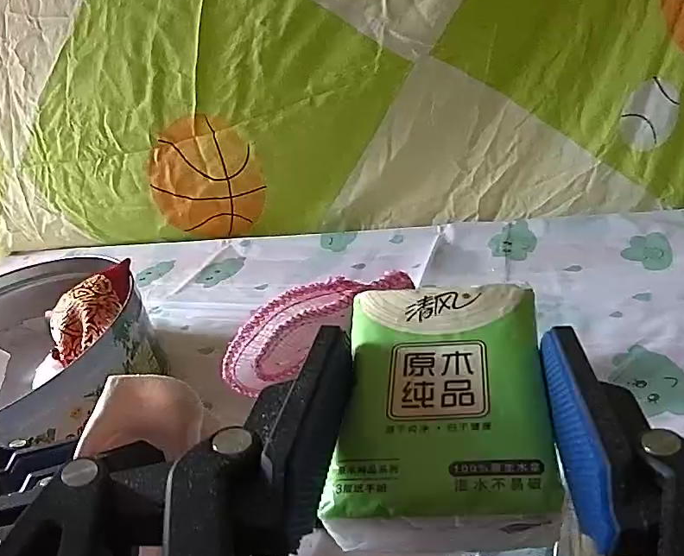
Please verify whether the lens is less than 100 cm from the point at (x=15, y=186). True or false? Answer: true
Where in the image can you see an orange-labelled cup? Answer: not in the image
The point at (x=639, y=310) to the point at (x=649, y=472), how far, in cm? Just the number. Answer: 28.1
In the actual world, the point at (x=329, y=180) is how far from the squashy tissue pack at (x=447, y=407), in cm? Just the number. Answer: 44.2
